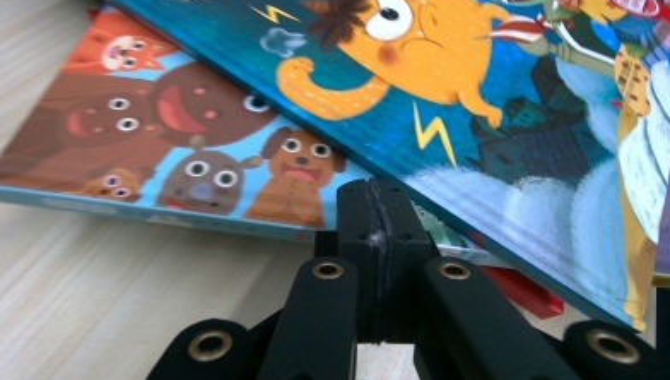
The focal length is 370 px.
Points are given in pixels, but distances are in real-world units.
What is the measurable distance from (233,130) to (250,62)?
0.03 meters

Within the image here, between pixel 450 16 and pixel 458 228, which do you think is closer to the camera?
pixel 458 228

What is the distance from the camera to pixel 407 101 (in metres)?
0.13

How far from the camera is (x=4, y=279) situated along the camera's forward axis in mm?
122

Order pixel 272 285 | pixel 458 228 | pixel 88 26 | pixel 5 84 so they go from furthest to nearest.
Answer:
pixel 88 26, pixel 5 84, pixel 272 285, pixel 458 228

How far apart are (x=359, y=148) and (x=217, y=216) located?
0.162 ft

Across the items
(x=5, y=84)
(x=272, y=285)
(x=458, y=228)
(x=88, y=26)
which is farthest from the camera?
(x=88, y=26)

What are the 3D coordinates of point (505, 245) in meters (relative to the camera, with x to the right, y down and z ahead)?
(0.051, 0.017, 0.111)

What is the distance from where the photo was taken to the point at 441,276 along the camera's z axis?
68mm

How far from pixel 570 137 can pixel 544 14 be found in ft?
0.23

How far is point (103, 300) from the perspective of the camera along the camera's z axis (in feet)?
0.41

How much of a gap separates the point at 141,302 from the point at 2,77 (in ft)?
0.41

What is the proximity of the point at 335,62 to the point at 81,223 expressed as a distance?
11.2cm

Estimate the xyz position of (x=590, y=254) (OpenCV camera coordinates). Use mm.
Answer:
(79, 20, 114)

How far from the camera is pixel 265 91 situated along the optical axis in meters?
0.13

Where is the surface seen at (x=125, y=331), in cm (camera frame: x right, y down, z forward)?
(-6.9, 4.6, 12.1)

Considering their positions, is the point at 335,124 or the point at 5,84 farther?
the point at 5,84

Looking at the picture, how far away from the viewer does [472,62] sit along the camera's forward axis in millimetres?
148

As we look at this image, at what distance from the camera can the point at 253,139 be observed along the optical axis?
124mm

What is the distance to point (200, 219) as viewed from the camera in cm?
11.0

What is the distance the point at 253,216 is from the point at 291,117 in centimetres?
3.9

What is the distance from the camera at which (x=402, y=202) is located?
0.09 meters

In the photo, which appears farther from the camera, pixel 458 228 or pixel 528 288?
pixel 528 288
